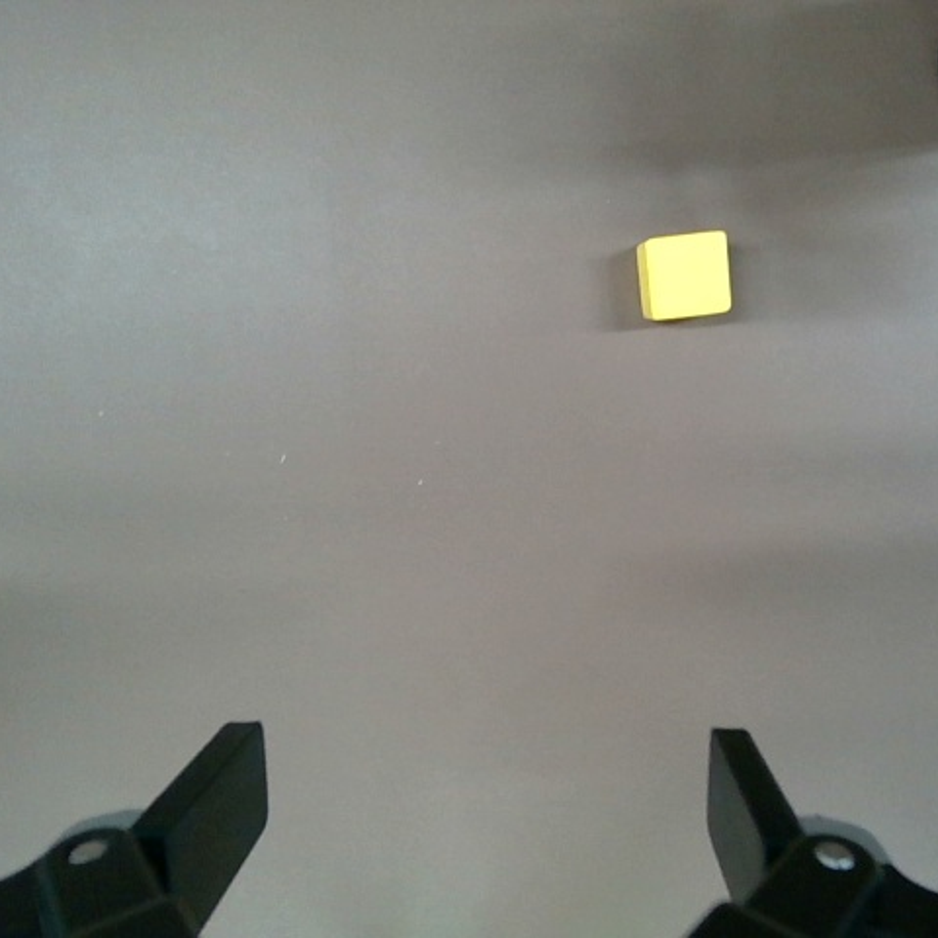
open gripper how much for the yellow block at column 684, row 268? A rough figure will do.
The yellow block at column 684, row 268: about 0.05 m.
